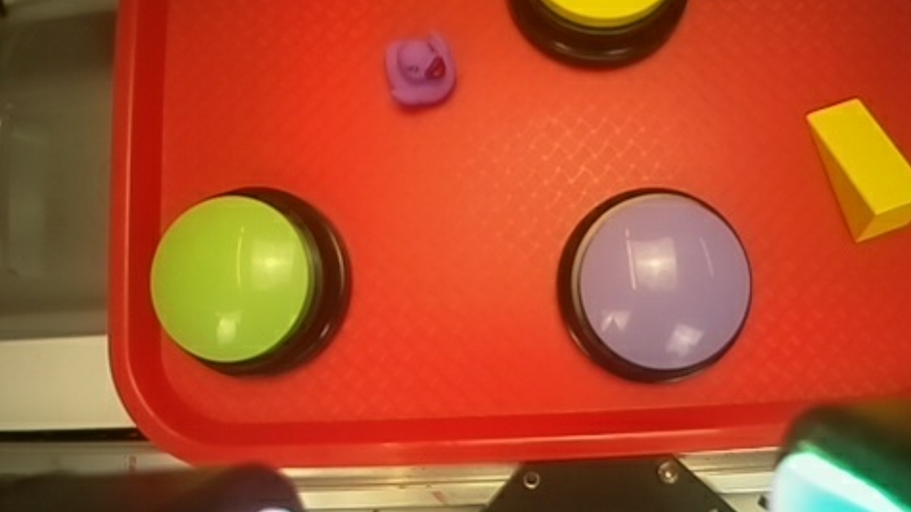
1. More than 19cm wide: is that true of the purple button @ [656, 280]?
no
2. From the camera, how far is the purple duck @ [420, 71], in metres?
0.294m
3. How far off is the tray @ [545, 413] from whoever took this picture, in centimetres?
29.4cm
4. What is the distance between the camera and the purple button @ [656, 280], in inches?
10.7in
